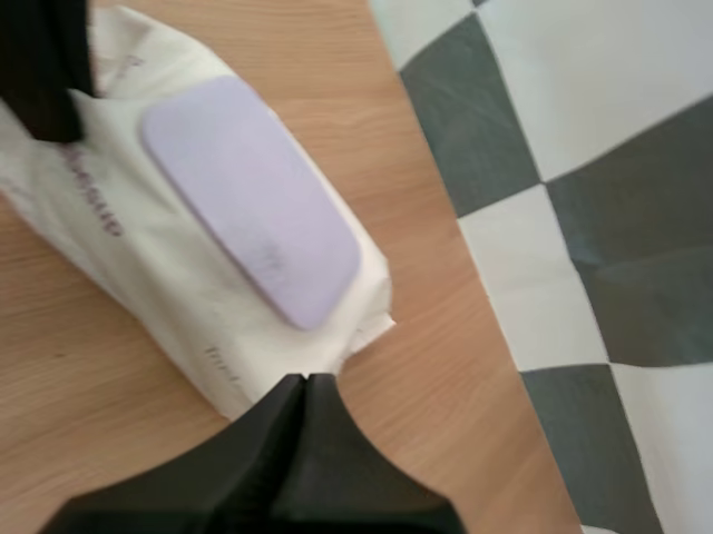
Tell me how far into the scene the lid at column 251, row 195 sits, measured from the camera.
19.4 centimetres

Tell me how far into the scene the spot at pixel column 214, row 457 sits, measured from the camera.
6.7 centimetres

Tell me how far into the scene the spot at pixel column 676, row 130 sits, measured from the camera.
25.8 centimetres

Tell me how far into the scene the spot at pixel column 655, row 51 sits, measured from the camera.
26.0 centimetres

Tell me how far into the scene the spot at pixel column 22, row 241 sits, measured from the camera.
20.4 centimetres

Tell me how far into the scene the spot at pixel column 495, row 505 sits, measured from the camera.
34.7 centimetres

